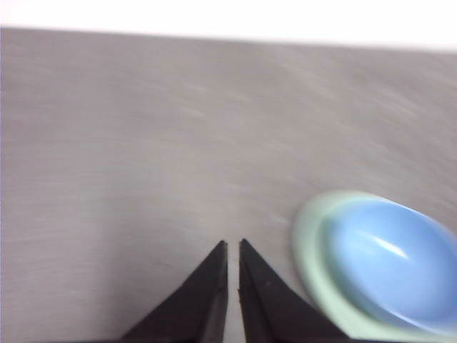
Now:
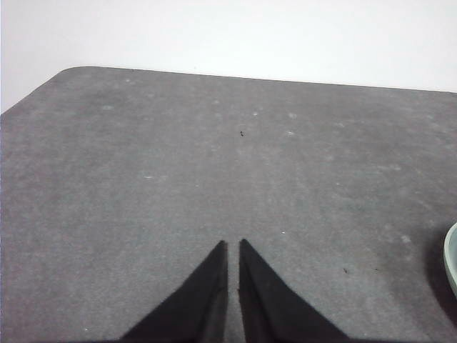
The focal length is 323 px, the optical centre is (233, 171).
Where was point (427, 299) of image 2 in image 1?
[289, 276]
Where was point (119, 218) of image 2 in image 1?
[32, 236]
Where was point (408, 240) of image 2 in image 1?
[284, 224]
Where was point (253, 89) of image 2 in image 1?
[164, 56]
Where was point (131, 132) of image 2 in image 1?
[33, 127]
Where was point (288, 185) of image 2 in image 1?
[193, 179]
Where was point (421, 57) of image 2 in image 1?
[325, 18]
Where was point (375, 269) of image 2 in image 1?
hidden
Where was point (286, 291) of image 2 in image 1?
on the gripper
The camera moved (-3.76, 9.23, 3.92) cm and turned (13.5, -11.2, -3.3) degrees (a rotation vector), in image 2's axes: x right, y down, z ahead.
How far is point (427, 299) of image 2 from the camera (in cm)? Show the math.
Match in image 1: (289, 276)
Lens distortion: small
With the camera's turn undone = (289, 276) rotated by (-13.5, 11.2, 3.3) degrees = (359, 385)
Parallax in y = 385 - 299 = 86 px
Pixels from centre = 385 - 171 = 214 px
Depth = (focal length · move down - pixels from centre · move ahead) / parallax = (323 · 9.23 - 214 · 3.92) / 86 = (2981.29 - 838.88) / 86 = 2142.41 / 86 = 24.9 cm
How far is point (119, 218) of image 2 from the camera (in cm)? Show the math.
Match in image 1: (32, 236)
Lens distortion: small
With the camera's turn undone = (32, 236) rotated by (-13.5, 11.2, 3.3) degrees = (95, 300)
Parallax in y = 300 - 218 = 82 px
Pixels from centre = 300 - 171 = 129 px
Depth = (focal length · move down - pixels from centre · move ahead) / parallax = (323 · 9.23 - 129 · 3.92) / 82 = (2981.29 - 505.68) / 82 = 2475.61 / 82 = 30.2 cm
